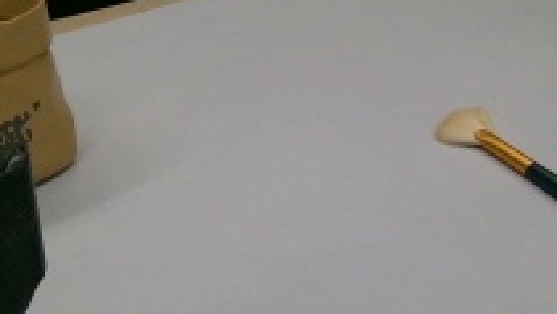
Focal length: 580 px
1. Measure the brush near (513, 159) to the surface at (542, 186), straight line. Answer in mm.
Around 18 millimetres.
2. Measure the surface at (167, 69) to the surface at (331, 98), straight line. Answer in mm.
Around 108 millimetres.
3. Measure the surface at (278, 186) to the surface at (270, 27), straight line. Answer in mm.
Around 211 millimetres.
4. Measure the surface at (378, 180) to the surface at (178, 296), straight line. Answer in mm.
Around 104 millimetres.
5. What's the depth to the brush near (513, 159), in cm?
About 25.5 centimetres from the camera.
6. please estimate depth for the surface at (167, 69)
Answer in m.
0.360 metres, roughly.
